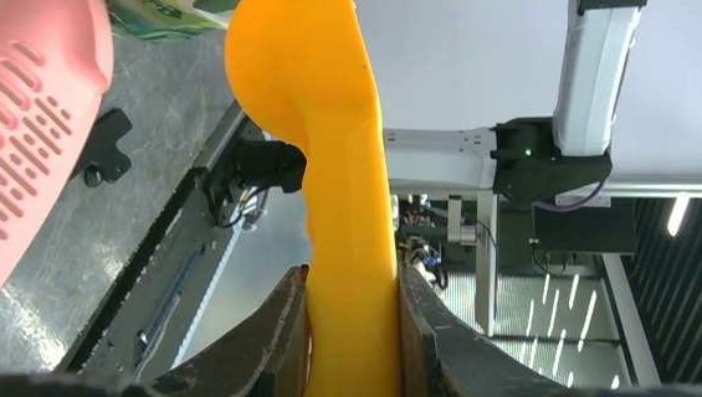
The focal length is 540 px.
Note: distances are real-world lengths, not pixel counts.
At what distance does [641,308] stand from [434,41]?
414.6 cm

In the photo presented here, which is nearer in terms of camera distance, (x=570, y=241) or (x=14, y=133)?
(x=14, y=133)

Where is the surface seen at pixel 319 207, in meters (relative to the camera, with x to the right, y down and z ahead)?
(-0.008, 0.002, 0.138)

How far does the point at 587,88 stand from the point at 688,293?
4029mm

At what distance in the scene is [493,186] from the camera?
0.65 m

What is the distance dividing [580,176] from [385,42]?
447 mm

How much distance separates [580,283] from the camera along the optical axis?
4.66m

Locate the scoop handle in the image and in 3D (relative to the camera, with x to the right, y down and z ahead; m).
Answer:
(342, 195), at (-0.002, -0.001, 0.139)

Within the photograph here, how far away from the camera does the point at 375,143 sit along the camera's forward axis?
0.480 ft

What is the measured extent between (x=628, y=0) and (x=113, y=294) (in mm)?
524

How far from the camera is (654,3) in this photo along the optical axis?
81.0 centimetres

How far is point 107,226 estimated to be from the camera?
46.2 centimetres

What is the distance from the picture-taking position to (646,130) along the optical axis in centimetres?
93.8

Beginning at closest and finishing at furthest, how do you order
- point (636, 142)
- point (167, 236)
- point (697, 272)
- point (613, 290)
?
point (167, 236), point (636, 142), point (697, 272), point (613, 290)

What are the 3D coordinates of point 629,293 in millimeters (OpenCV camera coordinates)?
(2341, 800, 4432)

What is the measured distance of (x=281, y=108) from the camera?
0.16 meters

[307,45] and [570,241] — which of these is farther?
[570,241]

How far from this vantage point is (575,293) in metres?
4.64
